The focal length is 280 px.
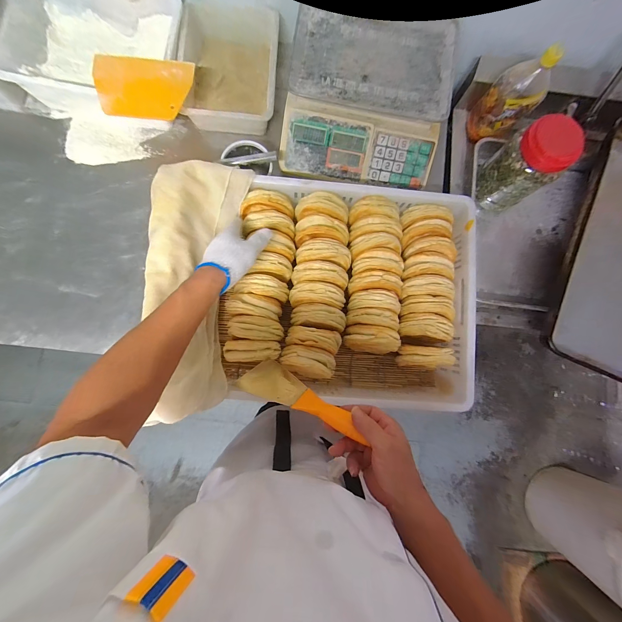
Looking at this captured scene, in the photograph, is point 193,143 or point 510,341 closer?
point 193,143

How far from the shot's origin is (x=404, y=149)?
606 mm

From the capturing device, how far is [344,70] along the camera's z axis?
581 millimetres

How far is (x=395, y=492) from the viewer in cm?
33.9

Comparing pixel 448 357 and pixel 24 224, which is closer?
pixel 448 357

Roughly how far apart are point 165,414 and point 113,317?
26.3 cm

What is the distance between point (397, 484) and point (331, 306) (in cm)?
29.5

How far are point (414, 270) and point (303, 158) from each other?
1.137ft

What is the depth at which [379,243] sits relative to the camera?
53.8 cm

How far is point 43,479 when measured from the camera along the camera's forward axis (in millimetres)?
216

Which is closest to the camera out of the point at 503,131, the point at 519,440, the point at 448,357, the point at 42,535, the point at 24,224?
the point at 42,535

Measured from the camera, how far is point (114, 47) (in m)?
0.698

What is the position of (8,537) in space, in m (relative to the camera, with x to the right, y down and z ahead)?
(-0.200, 0.149, 0.182)

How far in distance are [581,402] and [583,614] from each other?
982 millimetres

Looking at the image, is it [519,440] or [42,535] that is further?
[519,440]

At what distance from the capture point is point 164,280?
1.602ft

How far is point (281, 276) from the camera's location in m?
0.550

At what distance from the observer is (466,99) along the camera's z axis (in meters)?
0.718

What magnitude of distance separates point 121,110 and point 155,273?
36.0 cm

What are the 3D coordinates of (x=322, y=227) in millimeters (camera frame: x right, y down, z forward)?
(23, -157, 522)

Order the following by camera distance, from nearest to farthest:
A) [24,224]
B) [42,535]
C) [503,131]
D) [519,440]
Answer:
1. [42,535]
2. [24,224]
3. [503,131]
4. [519,440]

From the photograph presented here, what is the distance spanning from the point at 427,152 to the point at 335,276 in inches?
14.14

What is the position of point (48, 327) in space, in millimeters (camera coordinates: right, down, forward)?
(-562, 35, 590)
